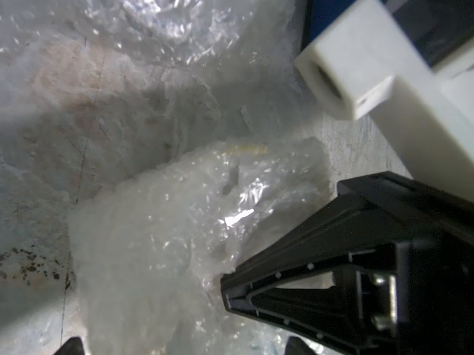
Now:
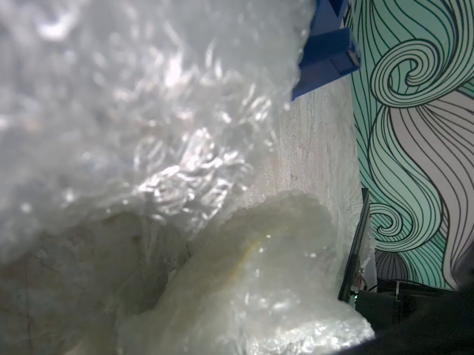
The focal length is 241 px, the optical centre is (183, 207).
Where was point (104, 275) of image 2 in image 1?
[136, 155]
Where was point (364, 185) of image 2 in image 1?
hidden
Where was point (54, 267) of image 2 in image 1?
[104, 131]
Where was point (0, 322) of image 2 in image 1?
[66, 147]
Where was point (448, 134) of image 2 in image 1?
out of view
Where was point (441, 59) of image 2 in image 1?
out of view
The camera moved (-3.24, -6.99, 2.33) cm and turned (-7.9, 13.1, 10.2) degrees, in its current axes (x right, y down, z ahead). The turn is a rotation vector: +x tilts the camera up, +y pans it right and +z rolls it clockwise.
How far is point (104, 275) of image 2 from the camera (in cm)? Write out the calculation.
In image 1: (136, 155)
Lens distortion: small
Corrected for the turn = (136, 155) rotated by (7.9, -13.1, -10.2) degrees = (59, 129)
Shift in y = 129 - 275 = -146 px
Pixels from centre = 129 - 207 = -78 px
Depth = (focal length * move down - pixels from centre * move ahead) / shift = (241 * (-6.99) - (-78) * 2.33) / (-146) = (-1684.59 - (-181.74)) / (-146) = -1502.85 / (-146) = 10.3 cm
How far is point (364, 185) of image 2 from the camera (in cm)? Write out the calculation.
In image 1: hidden, so can't triangulate
Depth by eye ~ 60.2 cm
